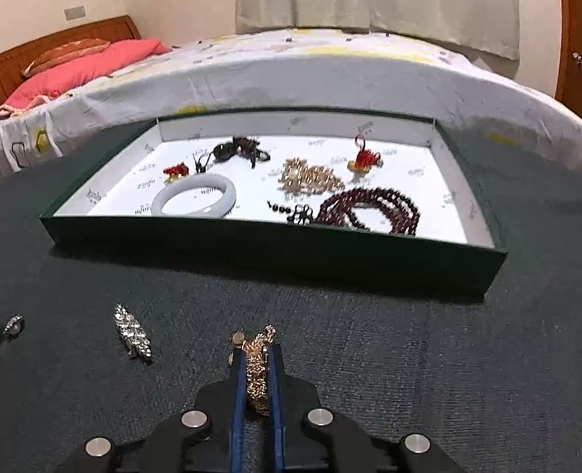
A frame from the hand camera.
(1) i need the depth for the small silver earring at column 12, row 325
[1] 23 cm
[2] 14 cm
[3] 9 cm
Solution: 2
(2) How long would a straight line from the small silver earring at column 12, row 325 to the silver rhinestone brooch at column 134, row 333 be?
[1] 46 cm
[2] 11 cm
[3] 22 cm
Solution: 2
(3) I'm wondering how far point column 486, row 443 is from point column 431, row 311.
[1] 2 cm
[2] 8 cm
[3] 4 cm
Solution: 2
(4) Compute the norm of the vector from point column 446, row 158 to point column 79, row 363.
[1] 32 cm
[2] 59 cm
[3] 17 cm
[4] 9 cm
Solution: 1
